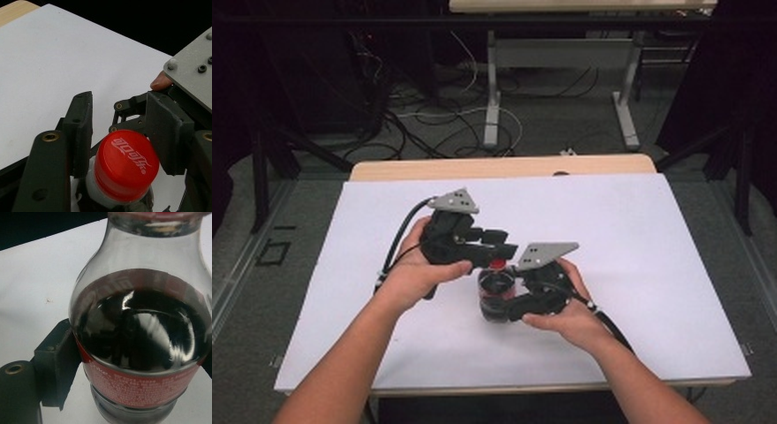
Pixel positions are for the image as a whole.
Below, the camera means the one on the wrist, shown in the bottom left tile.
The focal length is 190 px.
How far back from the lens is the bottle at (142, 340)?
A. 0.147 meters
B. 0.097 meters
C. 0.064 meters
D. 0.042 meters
C.
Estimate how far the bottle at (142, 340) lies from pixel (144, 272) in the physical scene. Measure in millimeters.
23 millimeters
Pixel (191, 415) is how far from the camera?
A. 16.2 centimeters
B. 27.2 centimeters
A.
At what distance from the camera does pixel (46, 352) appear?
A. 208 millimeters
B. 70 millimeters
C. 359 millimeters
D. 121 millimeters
B.
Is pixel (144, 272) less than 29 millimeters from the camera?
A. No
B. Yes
A.
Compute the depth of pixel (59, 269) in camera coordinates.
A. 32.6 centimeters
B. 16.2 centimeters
A.
